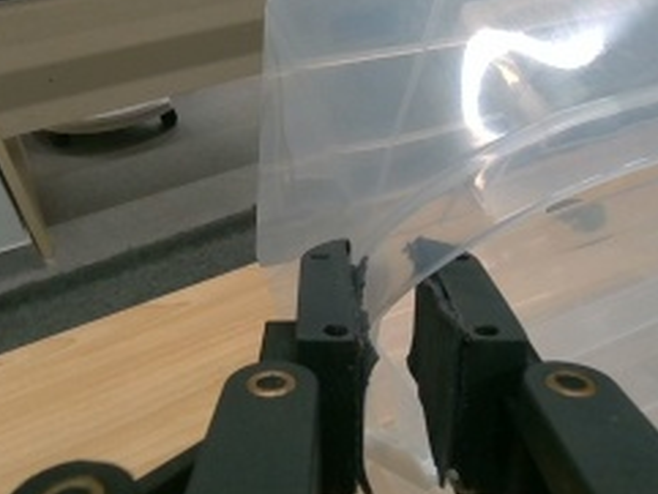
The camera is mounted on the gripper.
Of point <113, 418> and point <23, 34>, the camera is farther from point <23, 34>.
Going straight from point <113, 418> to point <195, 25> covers 112cm.
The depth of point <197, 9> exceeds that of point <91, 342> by 87cm.
